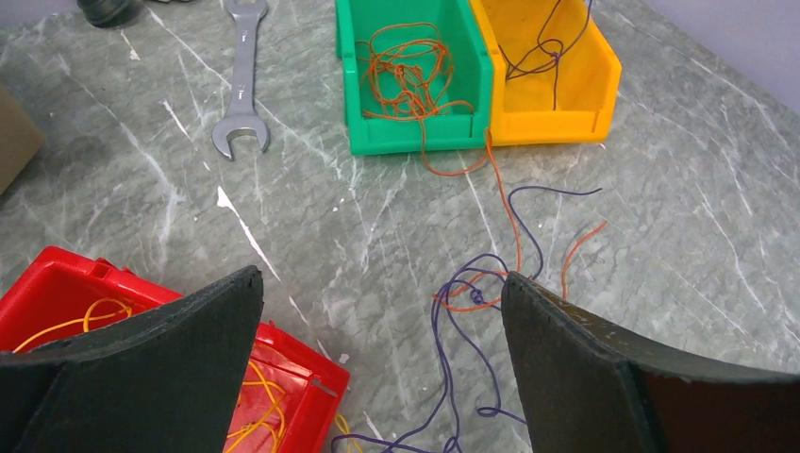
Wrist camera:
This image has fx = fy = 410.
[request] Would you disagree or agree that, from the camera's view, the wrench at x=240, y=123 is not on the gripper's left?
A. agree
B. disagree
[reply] B
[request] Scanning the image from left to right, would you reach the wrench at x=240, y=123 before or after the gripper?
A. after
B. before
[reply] B
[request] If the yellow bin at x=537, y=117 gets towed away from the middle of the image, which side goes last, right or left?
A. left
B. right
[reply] A
